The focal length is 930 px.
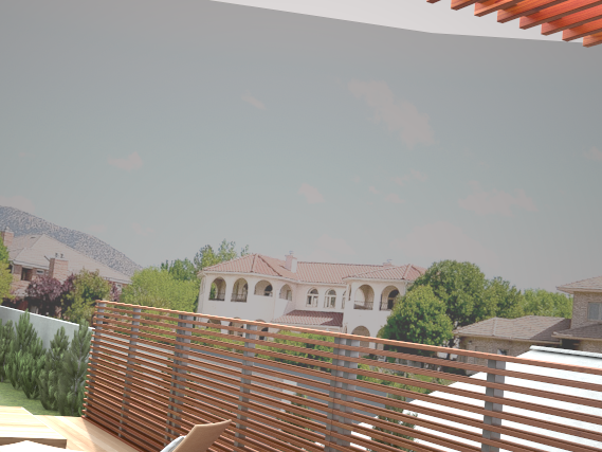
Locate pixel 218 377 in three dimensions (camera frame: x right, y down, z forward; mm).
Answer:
(-844, 1538, 9535)

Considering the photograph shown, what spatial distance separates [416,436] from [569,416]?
145 centimetres

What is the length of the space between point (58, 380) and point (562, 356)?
9357 mm

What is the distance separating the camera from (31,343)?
22401 mm

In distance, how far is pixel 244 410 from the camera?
9.06 meters

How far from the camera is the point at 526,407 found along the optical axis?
5.53 meters

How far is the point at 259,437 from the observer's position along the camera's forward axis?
8.54 m

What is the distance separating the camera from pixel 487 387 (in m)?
5.91

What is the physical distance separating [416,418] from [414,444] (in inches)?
6.8

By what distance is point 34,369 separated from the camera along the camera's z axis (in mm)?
20543

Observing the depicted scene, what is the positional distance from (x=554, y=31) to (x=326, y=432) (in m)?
4.55

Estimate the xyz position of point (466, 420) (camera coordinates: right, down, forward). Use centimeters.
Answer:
(104, 123, 599)

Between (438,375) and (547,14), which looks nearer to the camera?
(547,14)

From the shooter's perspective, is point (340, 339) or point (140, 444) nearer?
point (340, 339)

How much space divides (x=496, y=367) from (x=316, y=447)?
2336mm

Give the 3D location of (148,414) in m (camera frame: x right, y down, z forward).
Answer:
(-1.86, 2.29, 11.40)

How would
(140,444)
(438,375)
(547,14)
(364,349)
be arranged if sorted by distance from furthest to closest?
(140,444) → (364,349) → (438,375) → (547,14)

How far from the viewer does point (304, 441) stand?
7950mm

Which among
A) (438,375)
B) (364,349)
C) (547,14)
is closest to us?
(547,14)

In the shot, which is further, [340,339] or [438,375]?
[340,339]

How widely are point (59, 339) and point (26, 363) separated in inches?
75.8

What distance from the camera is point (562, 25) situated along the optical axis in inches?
145

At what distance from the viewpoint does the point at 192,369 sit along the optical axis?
401 inches
